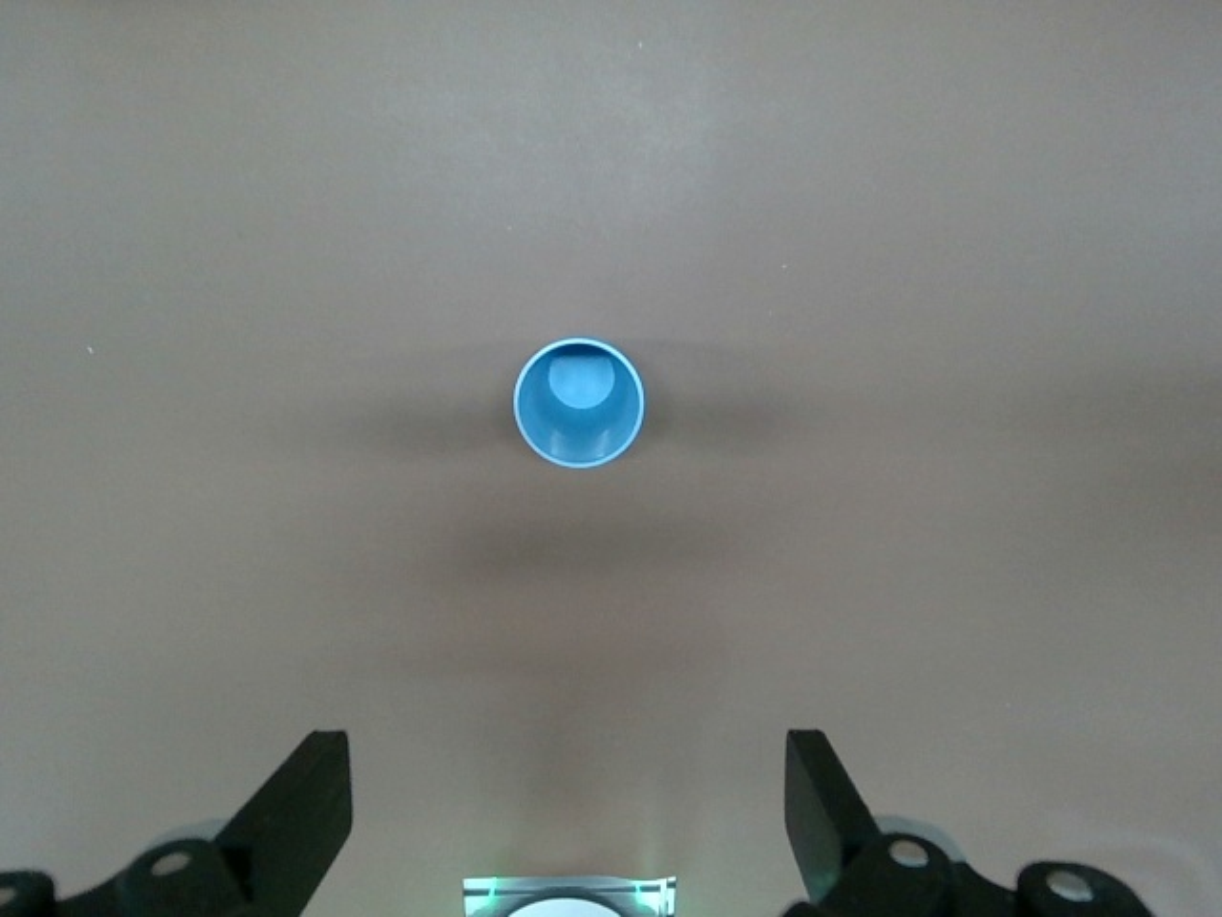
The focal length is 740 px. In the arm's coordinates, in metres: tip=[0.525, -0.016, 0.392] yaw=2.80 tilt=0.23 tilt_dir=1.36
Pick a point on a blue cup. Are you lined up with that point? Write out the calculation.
Blue cup: at (579, 392)
Spot straight below the gripper: (585, 384)
Offset right in the picture: about -0.004 m
Offset up in the picture: about -0.006 m
Picture right, in the arm's axes = (cos(yaw), sin(yaw)) = (cos(2.80), sin(2.80)) = (-0.942, 0.335)
Picture up, in the arm's axes = (-sin(yaw), cos(yaw)) = (-0.335, -0.942)
Move = offset right * picture right + offset up * picture up = -0.004 * (-0.942, 0.335) + (-0.006) * (-0.335, -0.942) = (0.006, 0.004) m
New position = tip + move = (0.525, -0.016) + (0.006, 0.004) = (0.531, -0.012) m
Length of the move = sqrt(0.006^2 + 0.004^2) = 0.007 m
Lined up (within 0.02 m)? 0.007 < 0.02, so yes
